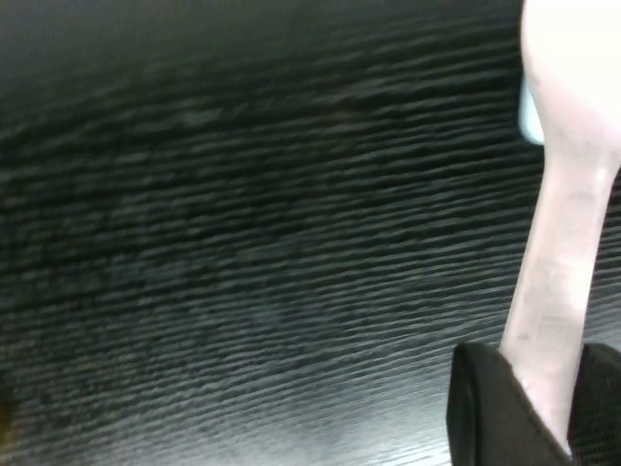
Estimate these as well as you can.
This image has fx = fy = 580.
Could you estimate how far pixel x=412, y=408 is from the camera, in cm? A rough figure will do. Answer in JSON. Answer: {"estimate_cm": 25}
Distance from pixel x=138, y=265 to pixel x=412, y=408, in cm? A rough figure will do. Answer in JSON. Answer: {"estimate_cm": 13}
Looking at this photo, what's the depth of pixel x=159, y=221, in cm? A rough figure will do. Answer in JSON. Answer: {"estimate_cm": 22}
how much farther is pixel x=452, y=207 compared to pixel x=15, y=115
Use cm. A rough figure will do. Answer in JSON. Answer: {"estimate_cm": 3}
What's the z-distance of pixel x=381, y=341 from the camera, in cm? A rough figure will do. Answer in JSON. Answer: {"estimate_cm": 24}
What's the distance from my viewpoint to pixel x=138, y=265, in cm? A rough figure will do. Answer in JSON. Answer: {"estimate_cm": 22}
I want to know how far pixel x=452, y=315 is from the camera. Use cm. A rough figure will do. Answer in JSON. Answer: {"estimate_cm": 25}
